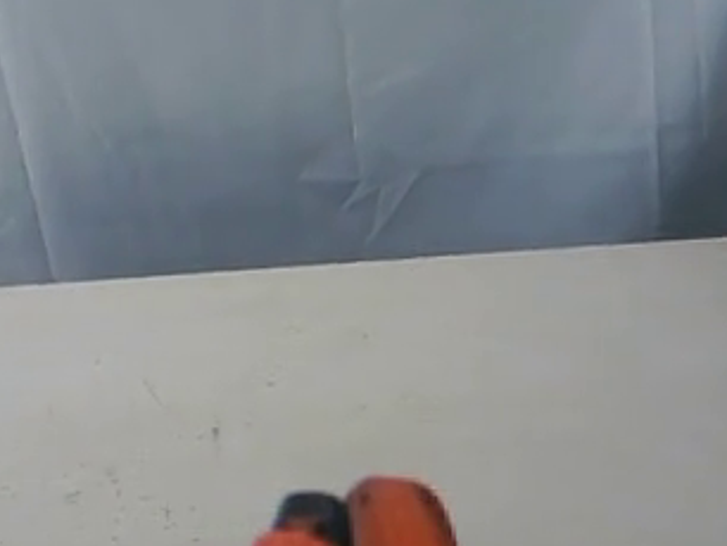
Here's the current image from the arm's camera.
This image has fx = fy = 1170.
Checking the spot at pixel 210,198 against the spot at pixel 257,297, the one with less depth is the spot at pixel 257,297.
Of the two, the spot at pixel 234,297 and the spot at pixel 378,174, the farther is the spot at pixel 378,174.
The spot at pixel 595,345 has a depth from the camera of 68.7 centimetres.
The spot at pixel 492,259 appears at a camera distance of 78.1 centimetres.
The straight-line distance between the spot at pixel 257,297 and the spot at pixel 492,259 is 15.9 centimetres.
